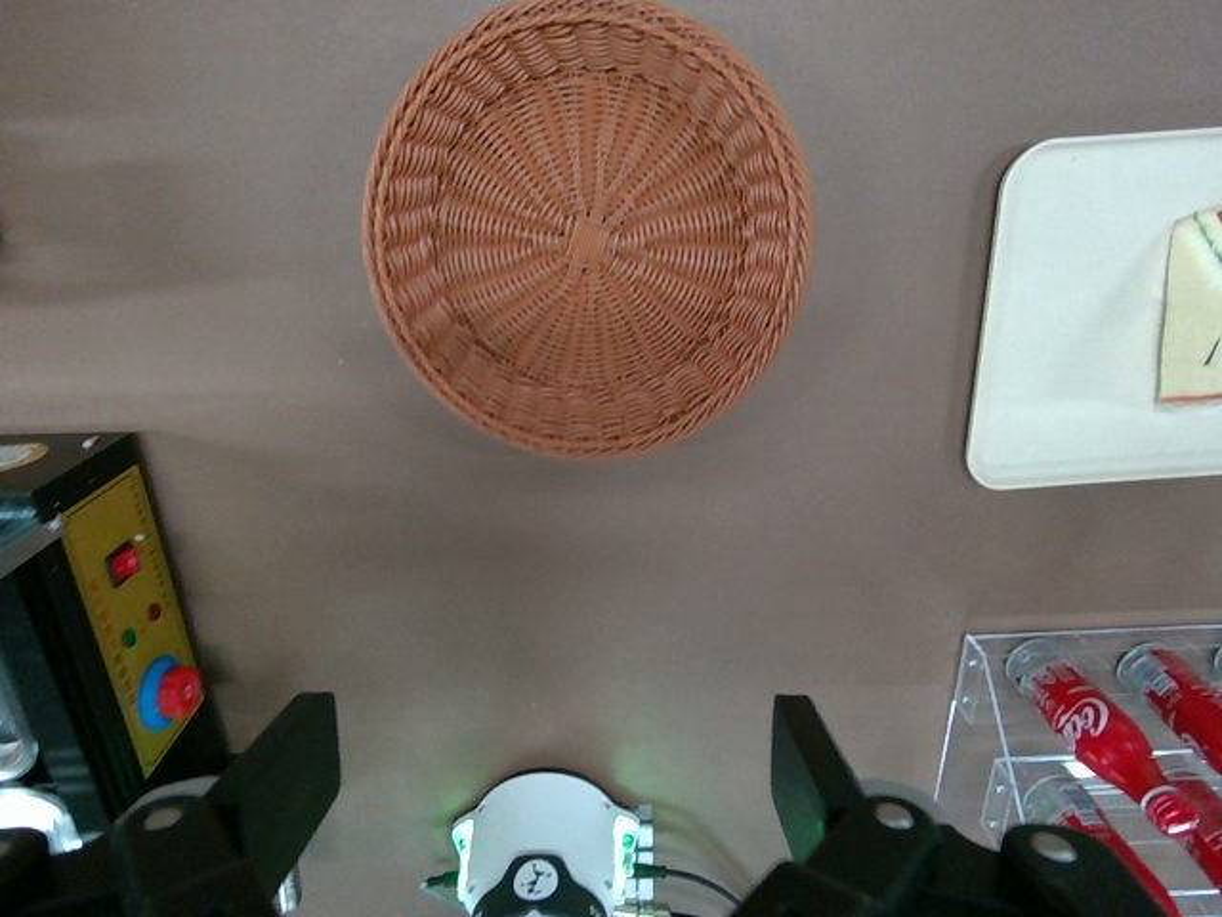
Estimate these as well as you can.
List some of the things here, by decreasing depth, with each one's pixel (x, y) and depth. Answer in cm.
- clear acrylic rack: [997, 744]; 72.5 cm
- red bottle: [1054, 799]; 64.2 cm
- red bottle: [1182, 698]; 61.3 cm
- white rectangular tray: [1066, 373]; 58.1 cm
- red bottle: [1098, 732]; 57.4 cm
- black and yellow machine: [105, 702]; 53.6 cm
- round wicker basket: [589, 224]; 51.7 cm

